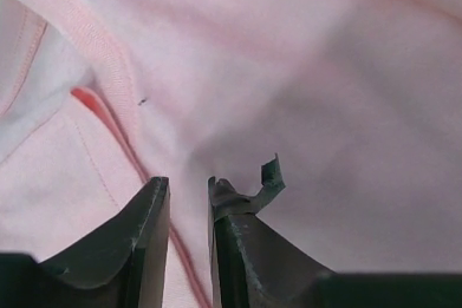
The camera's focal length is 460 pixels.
- the salmon-pink soft cloth t-shirt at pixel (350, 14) camera distance (millimeters): 122
- hand lateral shift for the salmon-pink soft cloth t-shirt (millimeters): 44 right
